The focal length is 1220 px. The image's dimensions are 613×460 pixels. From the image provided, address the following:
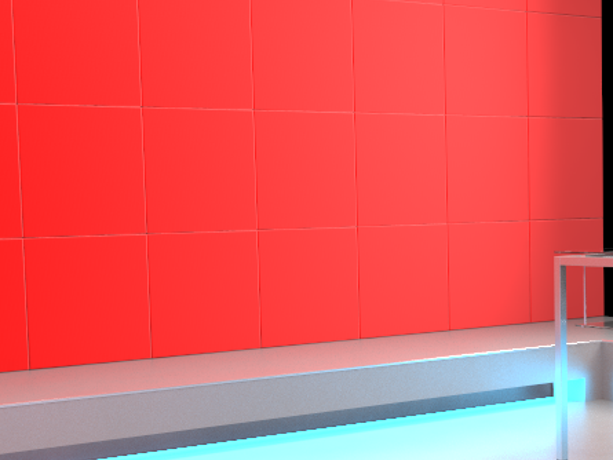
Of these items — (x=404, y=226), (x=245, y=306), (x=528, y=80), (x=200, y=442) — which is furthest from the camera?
(x=528, y=80)

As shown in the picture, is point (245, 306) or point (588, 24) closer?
point (245, 306)

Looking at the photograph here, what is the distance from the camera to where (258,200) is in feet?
16.9

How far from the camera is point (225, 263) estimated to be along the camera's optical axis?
507 centimetres

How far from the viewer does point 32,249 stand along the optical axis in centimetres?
465

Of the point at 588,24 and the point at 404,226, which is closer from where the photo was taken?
the point at 404,226

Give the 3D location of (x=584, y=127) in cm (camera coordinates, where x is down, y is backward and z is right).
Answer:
(-51, -610, 139)

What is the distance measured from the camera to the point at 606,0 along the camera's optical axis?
612 cm

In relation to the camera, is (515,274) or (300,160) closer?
(300,160)

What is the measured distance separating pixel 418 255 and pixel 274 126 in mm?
930

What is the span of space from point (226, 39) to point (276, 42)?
0.76ft

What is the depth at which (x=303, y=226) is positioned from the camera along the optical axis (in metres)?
5.26

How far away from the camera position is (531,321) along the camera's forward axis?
5926 mm

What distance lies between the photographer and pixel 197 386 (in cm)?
411

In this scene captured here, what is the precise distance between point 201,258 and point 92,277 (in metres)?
0.47

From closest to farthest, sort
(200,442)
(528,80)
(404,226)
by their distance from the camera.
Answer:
(200,442), (404,226), (528,80)

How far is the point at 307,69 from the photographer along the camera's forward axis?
5272mm

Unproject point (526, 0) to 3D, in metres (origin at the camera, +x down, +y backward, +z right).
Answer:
(-1.10, -5.90, 1.06)

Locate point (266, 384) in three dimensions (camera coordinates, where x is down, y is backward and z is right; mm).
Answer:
(542, -4252, -139)

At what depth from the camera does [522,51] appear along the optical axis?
232 inches

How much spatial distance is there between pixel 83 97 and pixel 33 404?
1.41m

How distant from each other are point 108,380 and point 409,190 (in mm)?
1862

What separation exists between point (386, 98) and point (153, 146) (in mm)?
1150
